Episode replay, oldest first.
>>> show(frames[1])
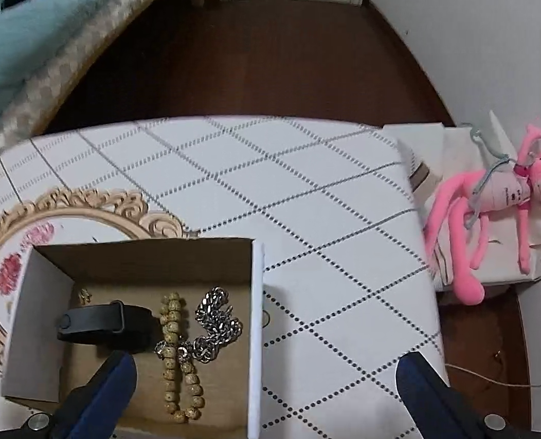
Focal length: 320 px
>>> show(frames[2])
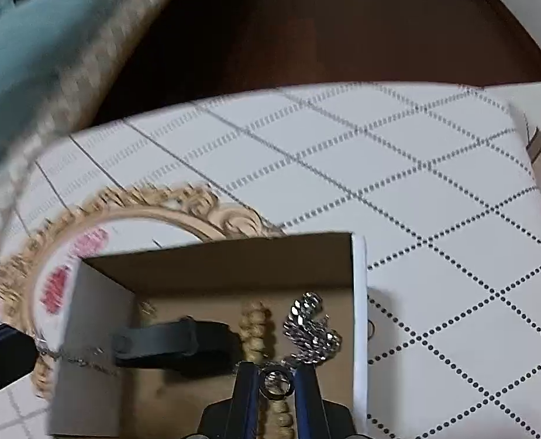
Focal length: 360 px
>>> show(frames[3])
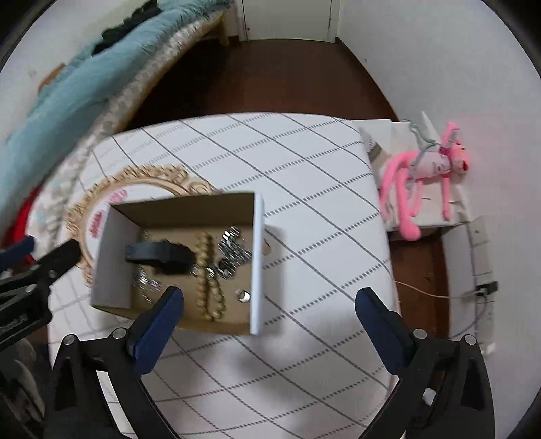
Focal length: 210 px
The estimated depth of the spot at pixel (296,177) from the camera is 26.9 cm.
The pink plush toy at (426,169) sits 49.9 cm from the camera.
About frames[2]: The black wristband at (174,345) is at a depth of 19.0 cm.
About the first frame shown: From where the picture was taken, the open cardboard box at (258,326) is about 16.7 cm away.
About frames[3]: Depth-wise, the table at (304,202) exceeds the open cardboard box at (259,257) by 9.3 cm.
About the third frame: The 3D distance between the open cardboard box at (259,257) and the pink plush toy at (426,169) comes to 64.2 cm.
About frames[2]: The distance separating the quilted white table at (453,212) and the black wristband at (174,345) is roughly 21.1 cm.
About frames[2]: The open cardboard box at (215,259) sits 20.7 cm from the camera.
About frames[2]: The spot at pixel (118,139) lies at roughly 38.5 cm from the camera.
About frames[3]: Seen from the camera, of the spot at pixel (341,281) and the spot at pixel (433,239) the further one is the spot at pixel (433,239).
